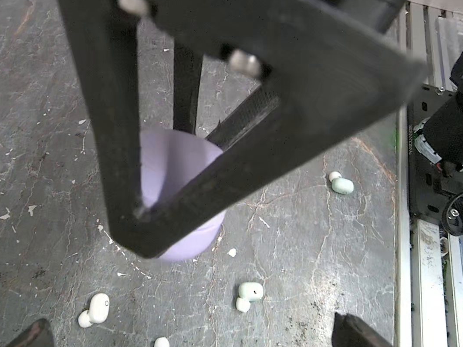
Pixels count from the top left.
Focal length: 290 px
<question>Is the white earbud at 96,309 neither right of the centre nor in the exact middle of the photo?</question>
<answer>Yes.</answer>
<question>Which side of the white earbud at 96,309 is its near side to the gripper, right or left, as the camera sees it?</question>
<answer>Right.</answer>
